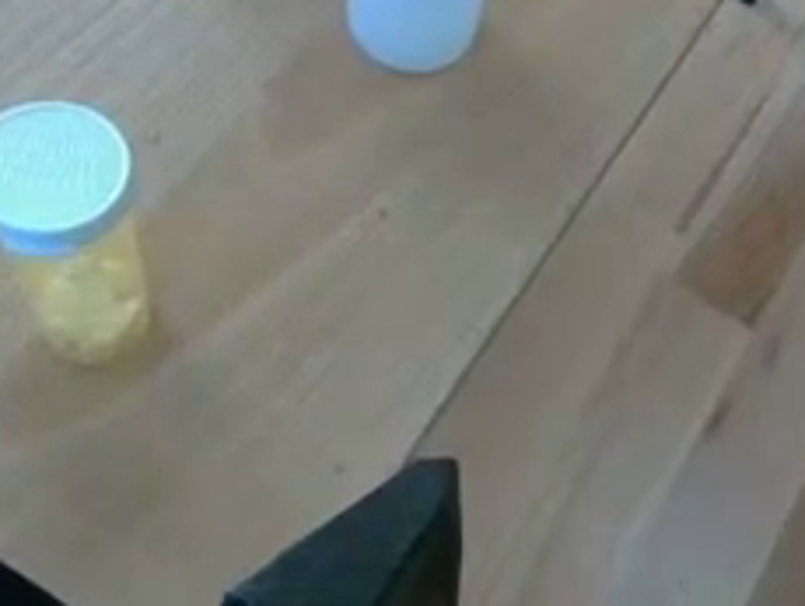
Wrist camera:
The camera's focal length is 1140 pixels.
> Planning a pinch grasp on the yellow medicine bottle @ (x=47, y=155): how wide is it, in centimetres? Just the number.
2.3
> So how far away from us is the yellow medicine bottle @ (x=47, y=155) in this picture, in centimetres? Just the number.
19.1
